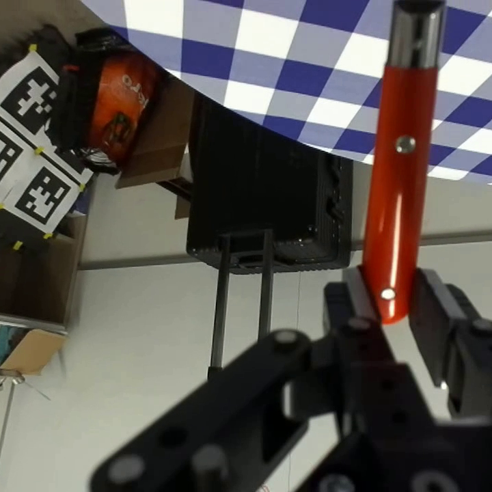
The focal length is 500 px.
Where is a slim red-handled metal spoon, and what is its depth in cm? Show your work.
Location: (402, 184)
Opposite edges: (374, 157), (428, 163)
Apparent span = sqrt((428 - 374)^2 + (163 - 157)^2) = 54 px
Real span ≈ 1.6 cm
Depth = focal length * real span / apparent span = 500 * 1.6 / 54 = 14.8 cm
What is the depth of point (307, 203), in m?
1.203
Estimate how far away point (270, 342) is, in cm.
11.7
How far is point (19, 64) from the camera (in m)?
1.381
